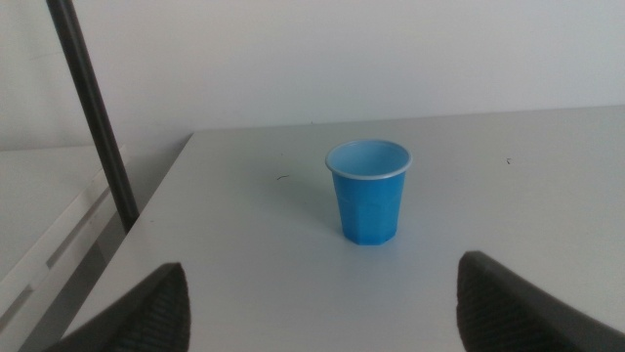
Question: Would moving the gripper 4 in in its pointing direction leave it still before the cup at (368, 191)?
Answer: yes

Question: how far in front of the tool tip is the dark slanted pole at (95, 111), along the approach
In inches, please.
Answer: 13.7

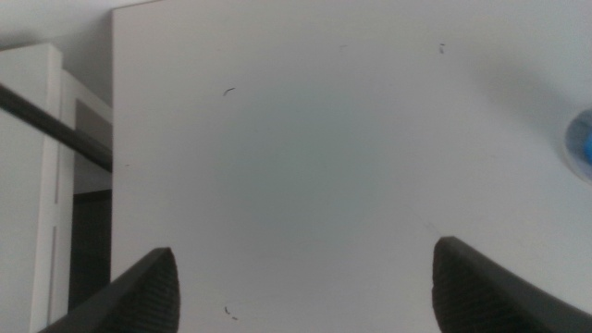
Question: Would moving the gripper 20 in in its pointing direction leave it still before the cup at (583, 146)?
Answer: no

